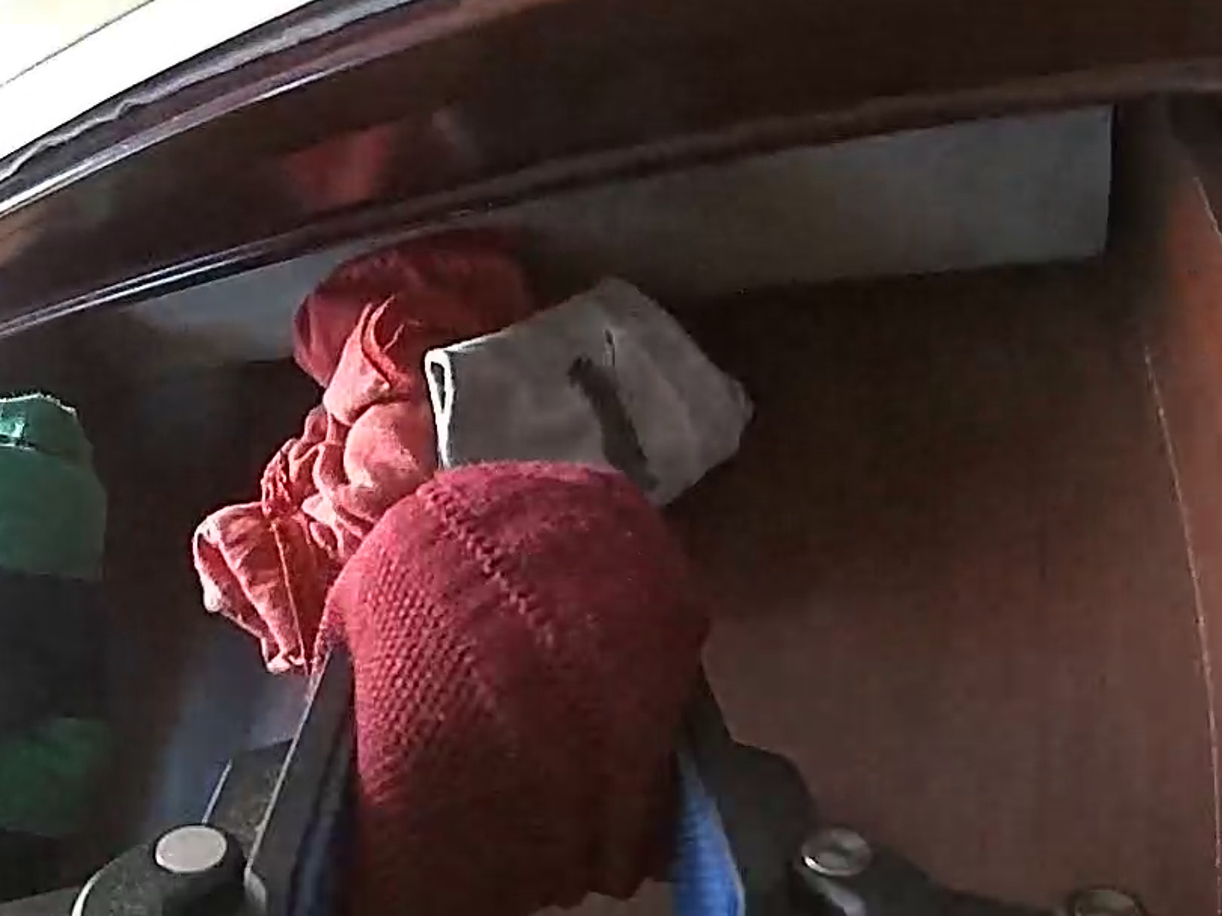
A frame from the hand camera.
Looking at the red garment seen at (514, 618), how wide is it? Answer in cm. 3.5
What's the range from the camera to the red garment seen at (514, 618)? Answer in cm. 9.3
